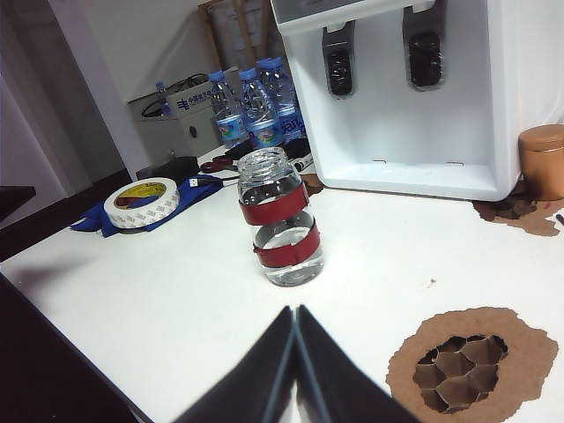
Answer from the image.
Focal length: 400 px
**Compared with the spot at pixel (259, 359), is the spot at pixel (122, 97) closer to the camera?**
Nope

**Which of the spot at pixel (35, 122) and the banded bottle at (280, 227) is at the front, depth-wise?**
The banded bottle at (280, 227)

**Camera-wise, the spot at pixel (345, 261) or the spot at pixel (39, 127), which is closer?**
The spot at pixel (345, 261)

**Can you tell how far the spot at pixel (179, 245) is from the camera, in mm?**
558 mm

**Let me know the depth of the spot at pixel (229, 233). In mm, please.**
546 mm

**How far from the banded bottle at (280, 227) is the spot at pixel (345, 261), in mm?**
86 mm

